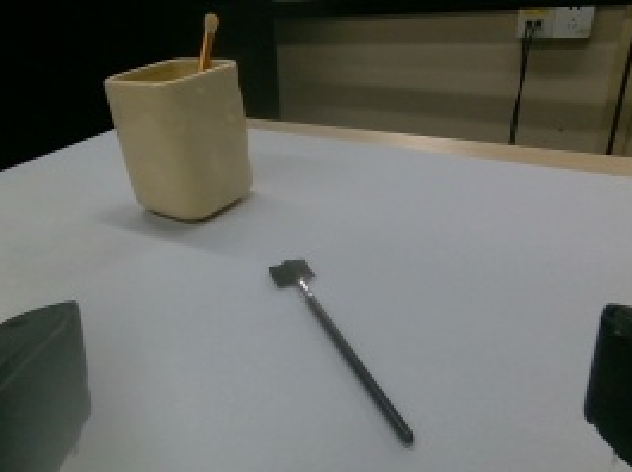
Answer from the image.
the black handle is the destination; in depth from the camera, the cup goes closer
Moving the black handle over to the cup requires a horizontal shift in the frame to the left.
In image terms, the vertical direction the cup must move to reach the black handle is down.
